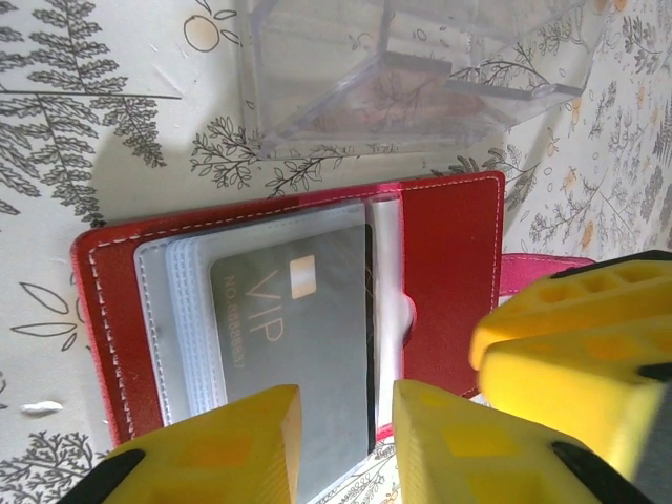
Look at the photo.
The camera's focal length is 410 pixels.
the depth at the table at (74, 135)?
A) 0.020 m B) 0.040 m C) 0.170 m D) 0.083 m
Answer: D)
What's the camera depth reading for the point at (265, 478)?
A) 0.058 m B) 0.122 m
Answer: A)
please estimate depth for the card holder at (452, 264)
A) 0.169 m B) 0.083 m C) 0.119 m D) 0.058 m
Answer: A)
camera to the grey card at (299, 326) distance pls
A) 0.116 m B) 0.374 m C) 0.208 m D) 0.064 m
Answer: A)
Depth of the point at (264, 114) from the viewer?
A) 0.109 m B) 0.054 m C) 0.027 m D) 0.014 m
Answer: A)
